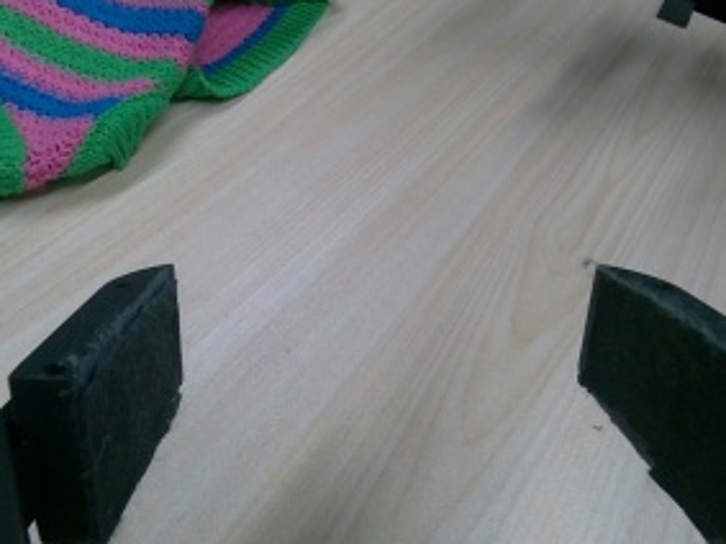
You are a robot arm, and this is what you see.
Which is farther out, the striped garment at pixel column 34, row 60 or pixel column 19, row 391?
striped garment at pixel column 34, row 60
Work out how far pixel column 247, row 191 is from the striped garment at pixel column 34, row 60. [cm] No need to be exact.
10
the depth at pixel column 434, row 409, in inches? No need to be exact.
7
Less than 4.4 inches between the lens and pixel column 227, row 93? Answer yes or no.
No
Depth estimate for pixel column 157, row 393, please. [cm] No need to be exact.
9
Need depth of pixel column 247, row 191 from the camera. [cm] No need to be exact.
21
